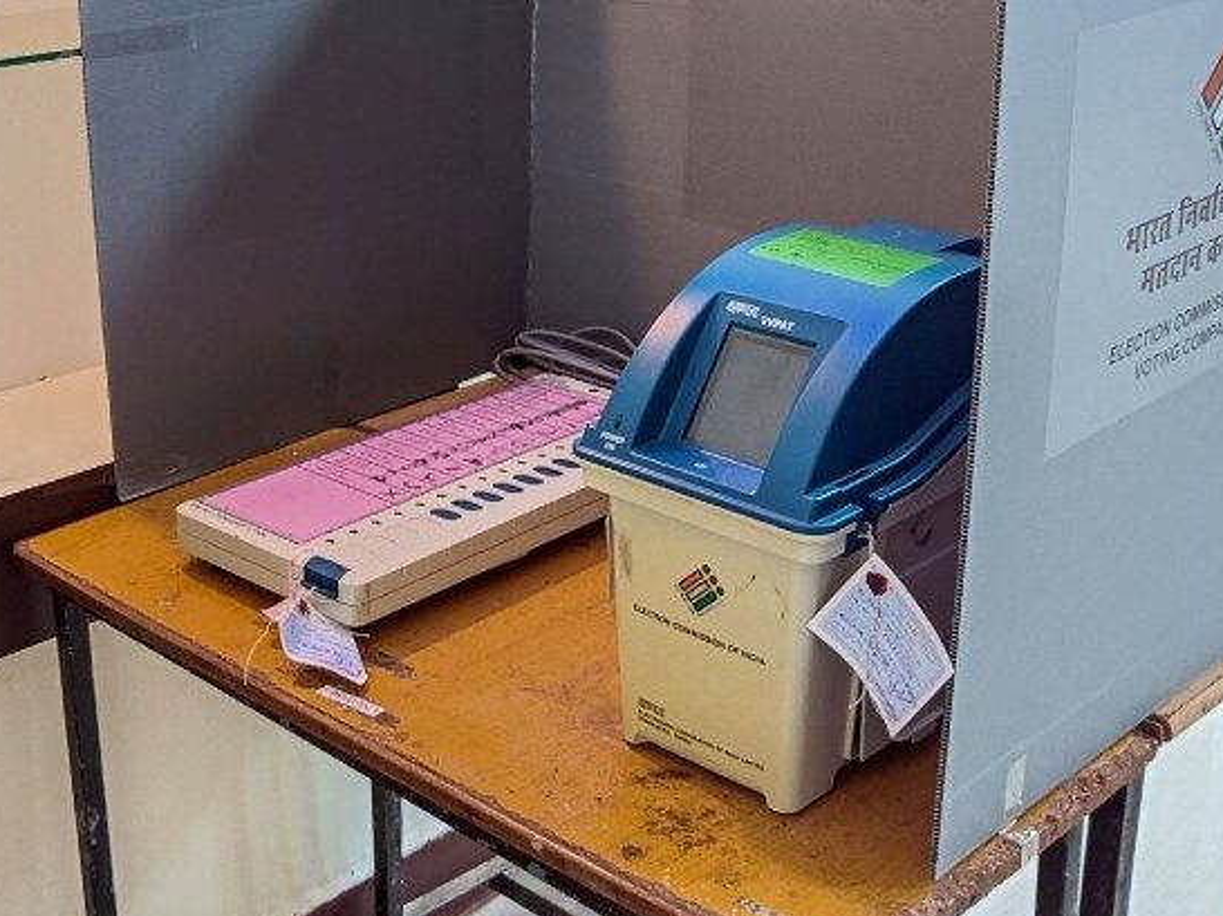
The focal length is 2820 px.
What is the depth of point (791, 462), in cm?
178.7
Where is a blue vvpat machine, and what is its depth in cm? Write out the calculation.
Position in the image: (785, 491)
Edge pixels: (708, 764), (856, 227)
Apparent size = √((856 − 708)² + (764 − 227)²) = 557 px
Real size ≈ 36.6 cm
Distance = focal length × real size ÷ apparent size = 2820 × 36.6 ÷ 557 = 185.3 cm
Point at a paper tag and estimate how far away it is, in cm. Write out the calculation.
Position in the image: (885, 643)
Edge pixels: (850, 578), (921, 708)
Apparent size = √((921 − 850)² + (708 − 578)²) = 148 px
Real size ≈ 9.5 cm
Distance = focal length × real size ÷ apparent size = 2820 × 9.5 ÷ 148 = 181.0 cm
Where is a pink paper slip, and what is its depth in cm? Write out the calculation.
Position in the image: (406, 462)
Edge pixels: (231, 516), (599, 395)
Apparent size = √((599 − 231)² + (516 − 395)²) = 387 px
Real size ≈ 31.0 cm
Distance = focal length × real size ÷ apparent size = 2820 × 31.0 ÷ 387 = 225.9 cm
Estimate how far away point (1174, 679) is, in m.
2.02
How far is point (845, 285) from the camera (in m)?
1.84
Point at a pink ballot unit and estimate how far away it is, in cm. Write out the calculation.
Position in the image: (411, 502)
Edge pixels: (195, 556), (599, 413)
Apparent size = √((599 − 195)² + (556 − 413)²) = 429 px
Real size ≈ 32.9 cm
Distance = focal length × real size ÷ apparent size = 2820 × 32.9 ÷ 429 = 216.3 cm
